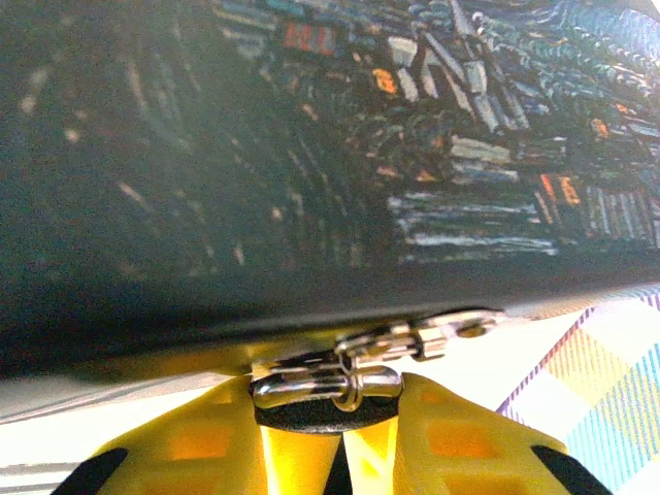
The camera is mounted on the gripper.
3 cm — is pixel column 464, row 79 closer than that to the camera?

no

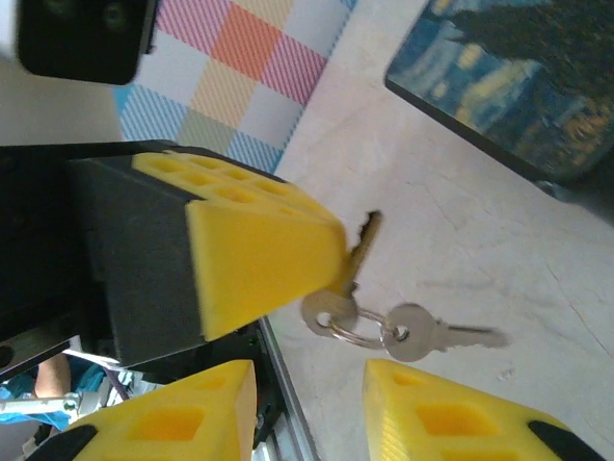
20 cm — is pixel column 365, row 251 closer than that to the camera?

yes

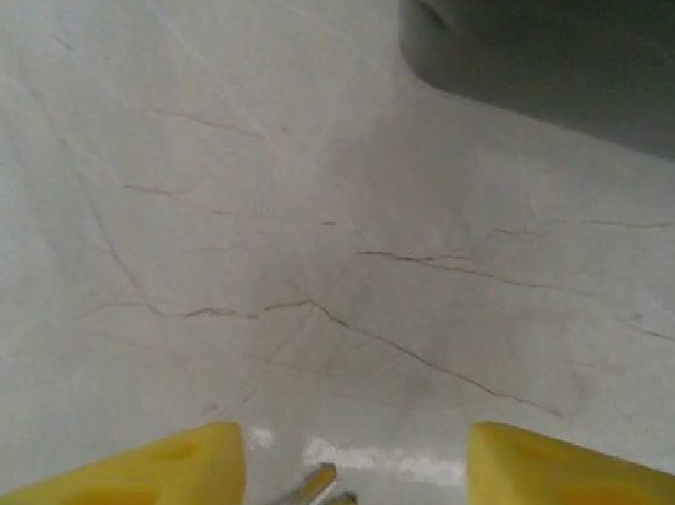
5 cm — is pixel column 267, row 178 closer than that to the camera?

no

